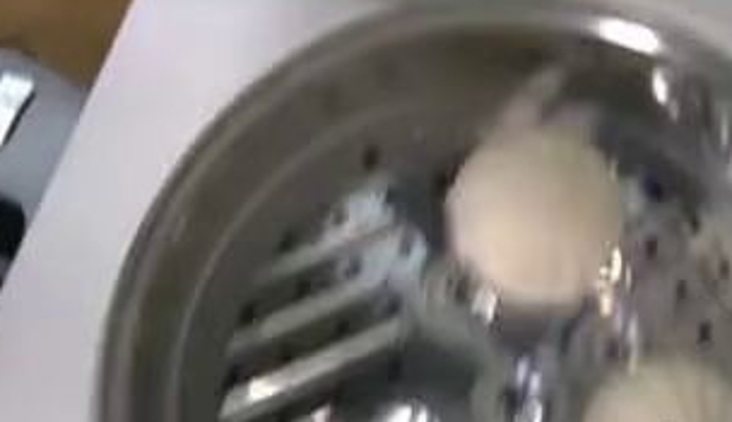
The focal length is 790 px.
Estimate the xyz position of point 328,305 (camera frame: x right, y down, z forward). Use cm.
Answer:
(-1.5, 4.2, 35.2)

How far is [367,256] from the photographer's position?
35.8 cm

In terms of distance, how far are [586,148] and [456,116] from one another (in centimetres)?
6.7

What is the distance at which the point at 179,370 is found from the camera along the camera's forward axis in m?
0.33

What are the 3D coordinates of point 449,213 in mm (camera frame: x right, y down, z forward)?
(39, 1, 359)

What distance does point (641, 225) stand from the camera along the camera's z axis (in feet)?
1.17

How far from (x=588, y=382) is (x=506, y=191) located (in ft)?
0.30

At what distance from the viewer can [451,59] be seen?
34.0cm

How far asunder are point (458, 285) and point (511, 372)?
0.04 m

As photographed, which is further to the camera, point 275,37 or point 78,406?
point 275,37

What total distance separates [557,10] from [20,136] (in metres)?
0.95

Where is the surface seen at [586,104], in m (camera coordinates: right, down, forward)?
(0.104, -0.050, 0.363)

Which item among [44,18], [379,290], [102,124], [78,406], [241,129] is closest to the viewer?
[241,129]

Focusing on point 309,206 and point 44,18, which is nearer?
point 309,206

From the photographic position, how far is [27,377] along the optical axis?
488 millimetres

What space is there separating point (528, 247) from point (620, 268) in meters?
0.05

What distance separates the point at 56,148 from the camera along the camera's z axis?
43.26 inches

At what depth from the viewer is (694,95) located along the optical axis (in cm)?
32.4

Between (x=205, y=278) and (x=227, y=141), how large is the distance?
0.07 metres

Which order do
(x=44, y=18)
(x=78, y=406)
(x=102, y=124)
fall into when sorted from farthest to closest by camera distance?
(x=44, y=18) → (x=102, y=124) → (x=78, y=406)

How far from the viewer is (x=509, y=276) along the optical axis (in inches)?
13.19

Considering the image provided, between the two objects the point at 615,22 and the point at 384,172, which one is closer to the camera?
the point at 615,22

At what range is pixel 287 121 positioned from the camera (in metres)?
0.33
